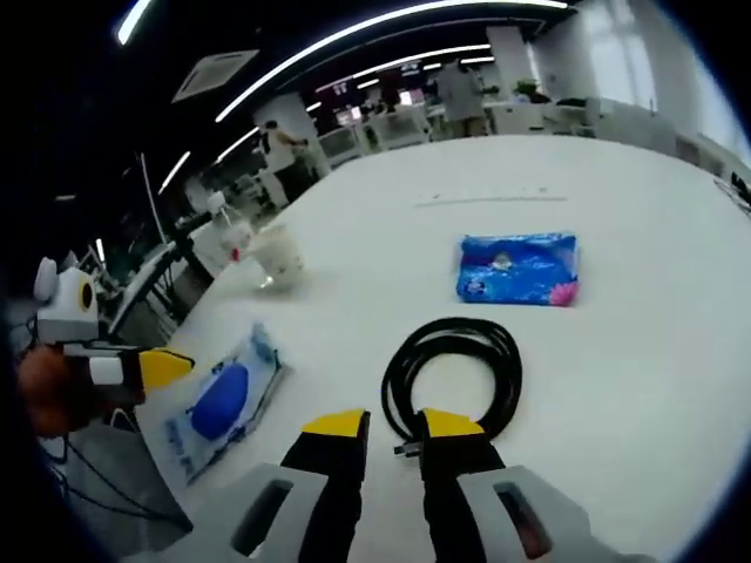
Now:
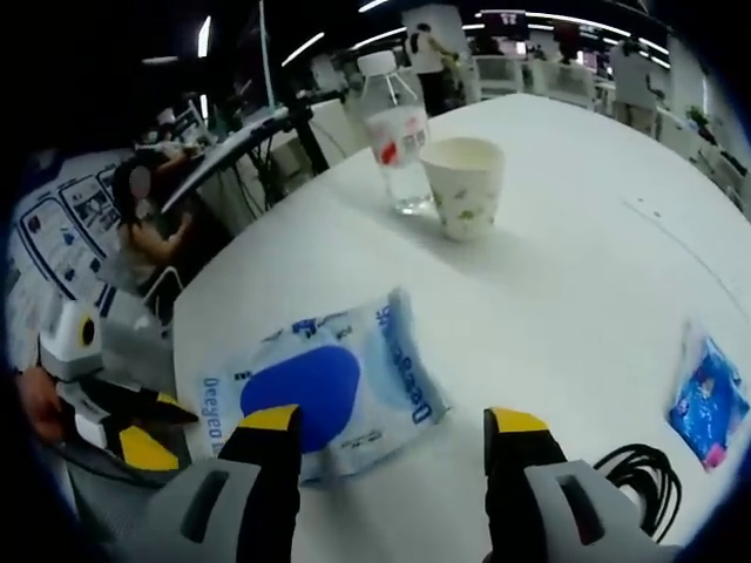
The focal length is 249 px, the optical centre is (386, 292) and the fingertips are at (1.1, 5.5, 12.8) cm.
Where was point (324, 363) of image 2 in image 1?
[229, 377]
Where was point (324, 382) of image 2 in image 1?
[230, 388]
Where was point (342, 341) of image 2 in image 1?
[236, 362]
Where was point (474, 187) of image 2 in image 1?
[273, 253]
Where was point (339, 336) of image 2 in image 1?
[234, 360]
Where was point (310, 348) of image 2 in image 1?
[221, 374]
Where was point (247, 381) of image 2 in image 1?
[192, 411]
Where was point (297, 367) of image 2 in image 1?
[216, 388]
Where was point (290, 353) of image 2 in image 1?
[211, 383]
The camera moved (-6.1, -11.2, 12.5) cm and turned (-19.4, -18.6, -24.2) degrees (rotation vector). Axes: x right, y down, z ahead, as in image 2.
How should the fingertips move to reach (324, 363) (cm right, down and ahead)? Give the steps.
In image 1: (229, 377)
Lens distortion: noticeable, but triangulation still works here
With the camera's turn undone = (229, 377) rotated by (19.4, 18.6, 24.2) degrees = (325, 241)
Disparity in y = 241 - 363 = -122 px
Pixels from centre = 241 - 292 = -51 px
Depth = (focal length * move down - pixels from centre * move ahead) / disparity = (249 * (-11.2) - (-51) * 12.5) / (-122) = (-2788.8 - (-637.5)) / (-122) = -2151.3 / (-122) = 17.6 cm
Right of the camera: about -4.6 cm
Down from the camera: about 5.2 cm
From the fingertips = (right, down, depth) - fingertips = (-4.6, 5.2, 17.6) - (1.1, 5.5, 12.8) = (-5.7, -0.3, 4.8) cm
If I closed now, would that point be between the fingertips? no
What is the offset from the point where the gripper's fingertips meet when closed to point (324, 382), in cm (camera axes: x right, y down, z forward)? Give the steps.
In image 1: (230, 388)
Lens distortion: noticeable, but triangulation still works here
With the camera's turn undone = (230, 388) rotated by (19.4, 18.6, 24.2) degrees = (323, 250)
Disparity in y = 250 - 382 = -132 px
Pixels from centre = 250 - 292 = -42 px
Depth = (focal length * move down - pixels from centre * move ahead) / disparity = (249 * (-11.2) - (-42) * 12.5) / (-132) = (-2788.8 - (-525)) / (-132) = -2263.8 / (-132) = 17.2 cm
Right of the camera: about -4.6 cm
Down from the camera: about 6.6 cm
From the fingertips = (right, down, depth) - fingertips = (-4.6, 6.6, 17.2) - (1.1, 5.5, 12.8) = (-5.7, 1.1, 4.4) cm
If I closed now, would that point be between the fingertips? no
